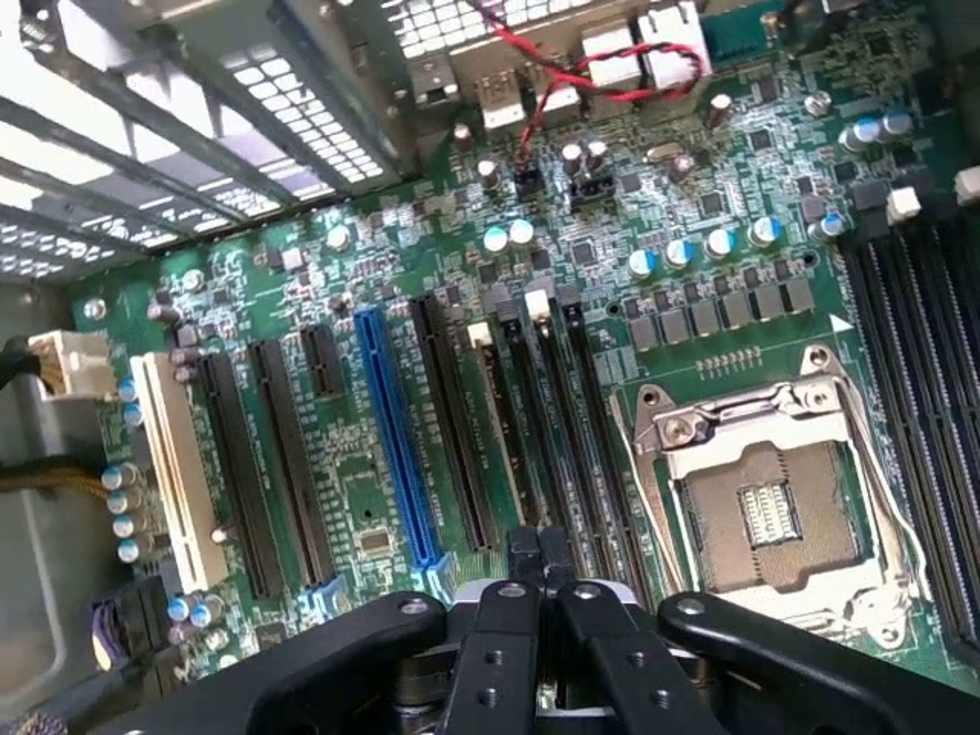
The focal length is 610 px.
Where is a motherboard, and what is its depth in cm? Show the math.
Position in the image: (610, 337)
Opposite edges: (114, 366), (888, 347)
Size in the image = √((888 - 114)² + (366 - 347)²) = 774 px
Real size ≈ 27.4 cm
Distance from the camera = focal length × real size / size in the image = 610 × 27.4 / 774 = 21.6 cm
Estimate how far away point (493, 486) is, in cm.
21.1
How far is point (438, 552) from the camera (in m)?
0.208
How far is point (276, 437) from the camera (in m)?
0.211
